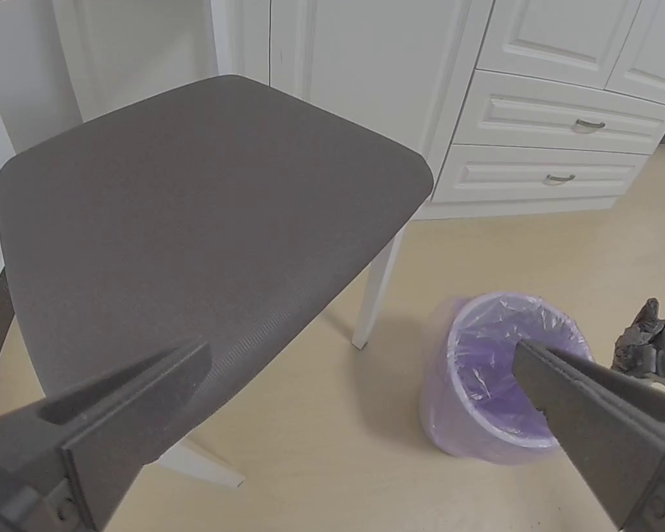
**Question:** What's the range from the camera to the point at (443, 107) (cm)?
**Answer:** 61.7 cm

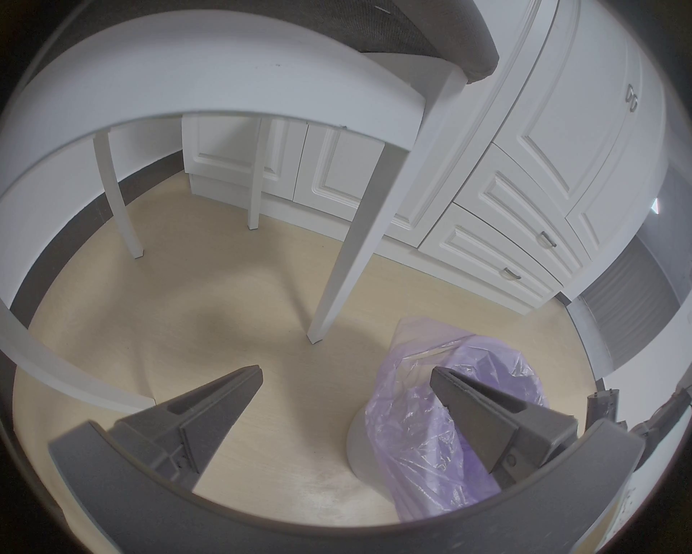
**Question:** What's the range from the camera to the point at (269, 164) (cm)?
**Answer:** 42.7 cm

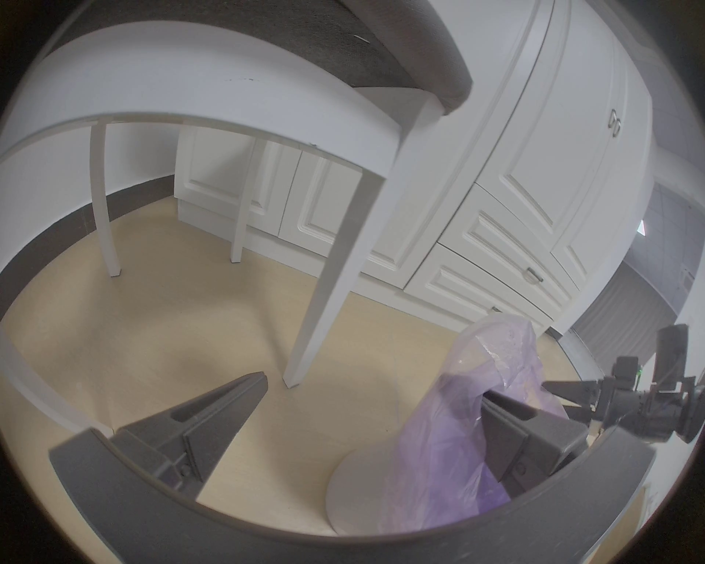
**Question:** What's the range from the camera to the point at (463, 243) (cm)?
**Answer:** 47.2 cm

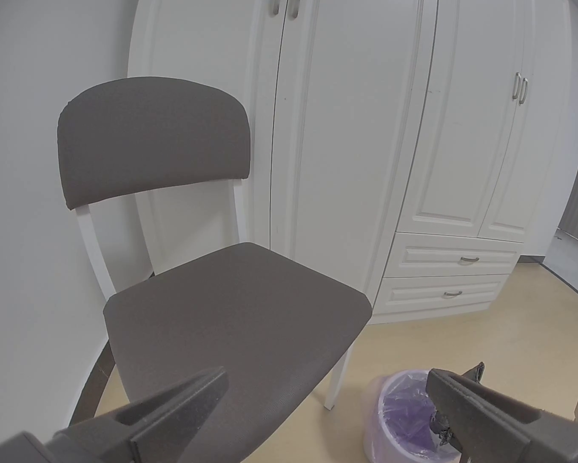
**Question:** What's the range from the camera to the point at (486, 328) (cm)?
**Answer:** 76.4 cm

